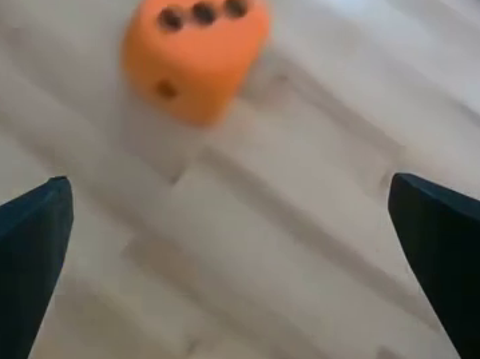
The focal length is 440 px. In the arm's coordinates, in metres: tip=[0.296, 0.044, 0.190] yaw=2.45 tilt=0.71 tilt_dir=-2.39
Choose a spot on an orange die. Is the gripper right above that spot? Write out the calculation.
Orange die: pixel (199, 24)
Where the gripper would land: (184, 251)
Offset right in the image ≈ 0.001 m
Offset up in the image ≈ 0.132 m
Image right, in the arm's axes = (cos(yaw), sin(yaw)) = (cos(2.45), sin(2.45)) = (-0.770, 0.638)
Image up, in the arm's axes = (-sin(yaw), cos(yaw)) = (-0.638, -0.770)
Move = offset right · image right + offset up · image up = 0.001 · (-0.770, 0.638) + 0.132 · (-0.638, -0.770) = (-0.085, -0.101) m
Goal = tip + move = (0.296, 0.044) + (-0.085, -0.101) = (0.211, -0.057) m
Distance to move = √((-0.085)² + (-0.101)²) = 0.132 m
Lined up (within 0.02 m)? 0.132 ≥ 0.02, so no
